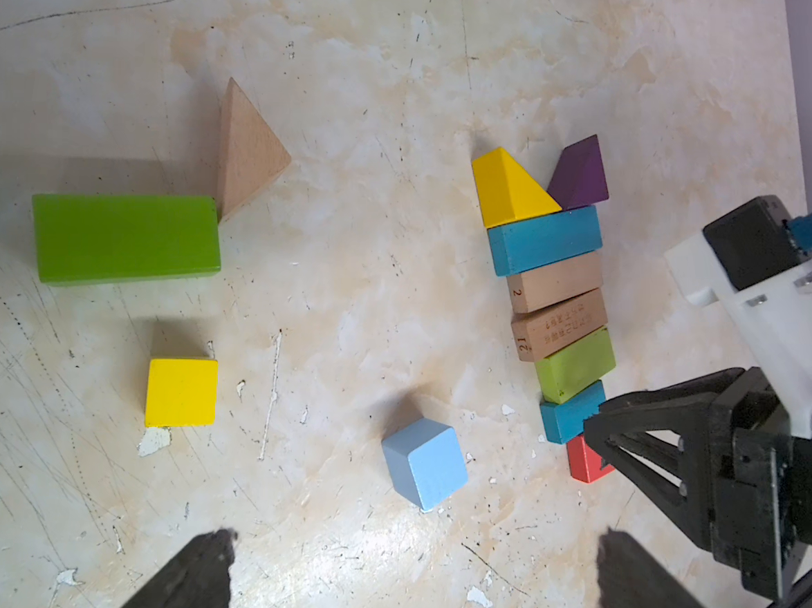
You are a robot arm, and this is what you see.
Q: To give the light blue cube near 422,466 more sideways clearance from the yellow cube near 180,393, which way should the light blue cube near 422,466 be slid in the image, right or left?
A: right
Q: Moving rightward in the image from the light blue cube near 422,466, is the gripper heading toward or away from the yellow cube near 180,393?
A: away from
